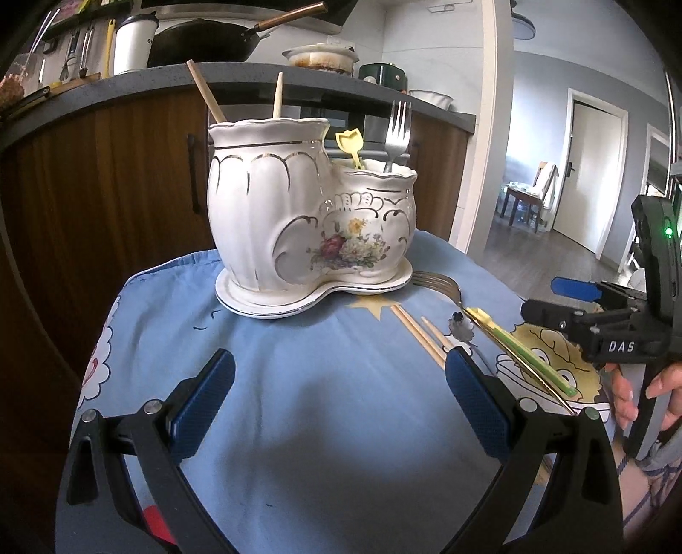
estimated 3D distance, the blue cloth seen at (298,426) to the spot at pixel (121,246): 47.4 cm.
estimated 3D distance, the spot at pixel (160,246) to the spot at pixel (406,397): 49.5 cm.
estimated 3D distance, the yellow spoon seen at (350,146) to the fork seen at (397,132): 5.3 cm.
